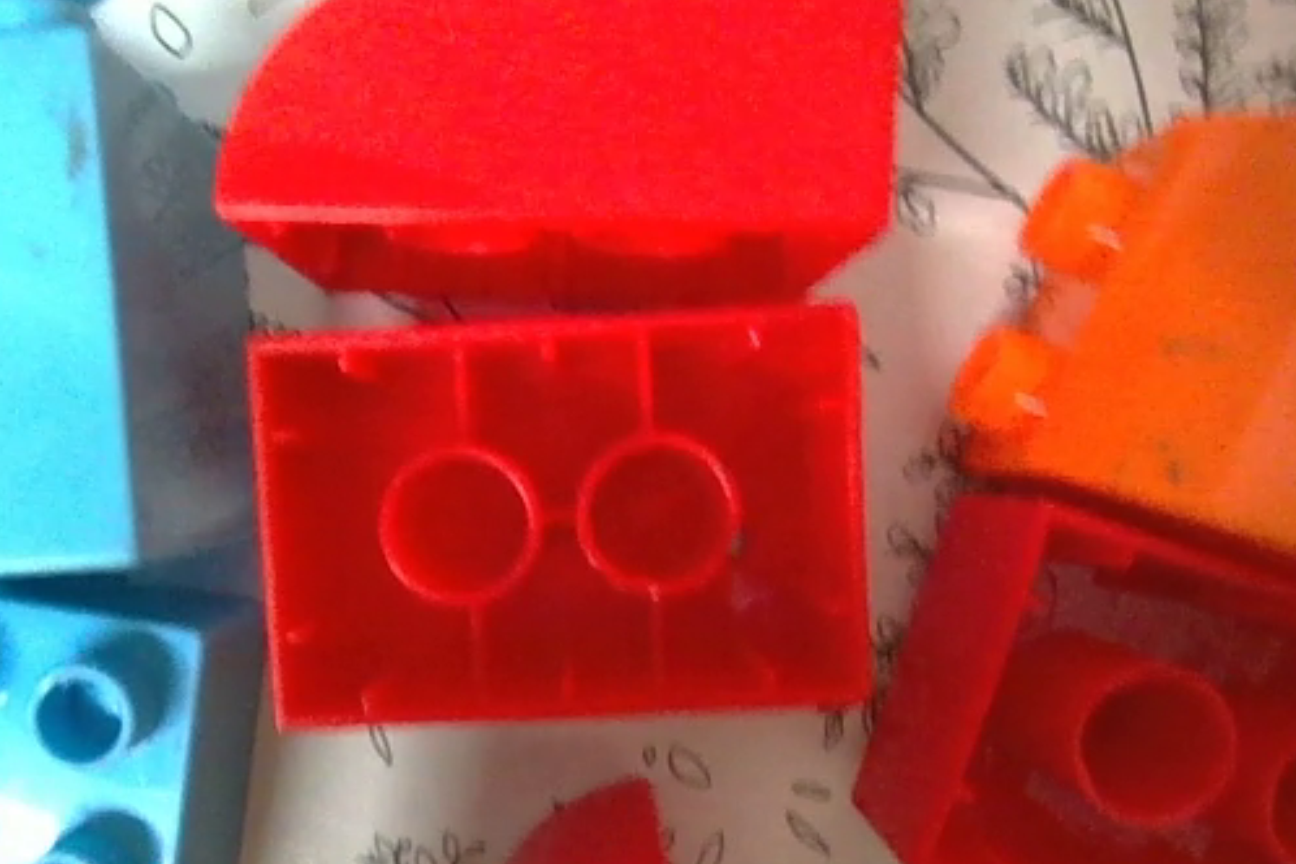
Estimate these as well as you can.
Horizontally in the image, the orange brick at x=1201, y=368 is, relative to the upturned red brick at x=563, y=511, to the right.
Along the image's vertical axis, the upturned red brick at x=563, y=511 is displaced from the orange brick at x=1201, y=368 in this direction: down.
